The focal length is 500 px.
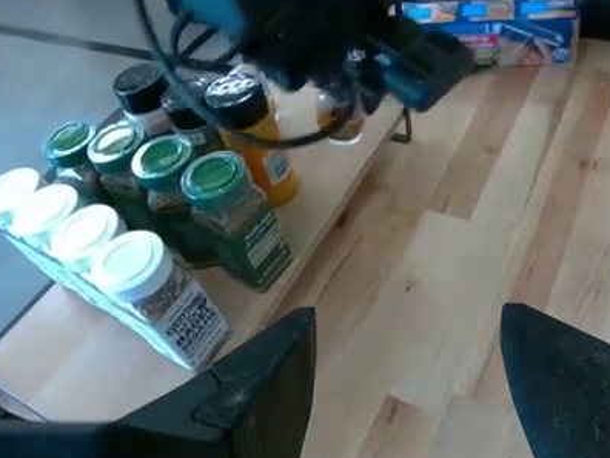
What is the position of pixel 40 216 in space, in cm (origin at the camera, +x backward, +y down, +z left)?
(-34.7, -0.8, 17.3)

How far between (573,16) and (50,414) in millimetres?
618

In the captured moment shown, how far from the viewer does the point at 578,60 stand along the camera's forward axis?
1.835 feet

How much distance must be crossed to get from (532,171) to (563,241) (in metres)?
0.088

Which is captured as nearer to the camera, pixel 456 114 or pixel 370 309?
pixel 370 309

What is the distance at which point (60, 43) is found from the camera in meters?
2.872

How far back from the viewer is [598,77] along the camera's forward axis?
1.745 feet

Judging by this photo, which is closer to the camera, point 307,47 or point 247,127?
point 307,47

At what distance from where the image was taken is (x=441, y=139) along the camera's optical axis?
52.8cm

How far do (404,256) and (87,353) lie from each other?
0.271 m

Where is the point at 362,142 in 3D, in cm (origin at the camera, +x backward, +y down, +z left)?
(-48.6, -8.4, -5.8)

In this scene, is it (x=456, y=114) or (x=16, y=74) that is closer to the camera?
(x=456, y=114)

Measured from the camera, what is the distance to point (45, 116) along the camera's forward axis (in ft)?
7.877

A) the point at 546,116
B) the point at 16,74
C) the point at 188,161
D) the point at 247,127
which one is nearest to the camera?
the point at 188,161

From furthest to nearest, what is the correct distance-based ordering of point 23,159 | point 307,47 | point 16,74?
1. point 16,74
2. point 23,159
3. point 307,47

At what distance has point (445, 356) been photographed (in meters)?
0.373

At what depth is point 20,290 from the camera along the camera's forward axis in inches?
66.82

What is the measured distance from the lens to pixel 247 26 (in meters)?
0.260

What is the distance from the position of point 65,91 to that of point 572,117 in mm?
2513

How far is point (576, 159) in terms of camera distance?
1.527 ft

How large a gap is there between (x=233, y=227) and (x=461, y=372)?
0.198 metres

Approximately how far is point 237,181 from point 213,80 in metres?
0.119

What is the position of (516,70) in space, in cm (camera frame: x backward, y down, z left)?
(-57.3, -18.9, -25.3)
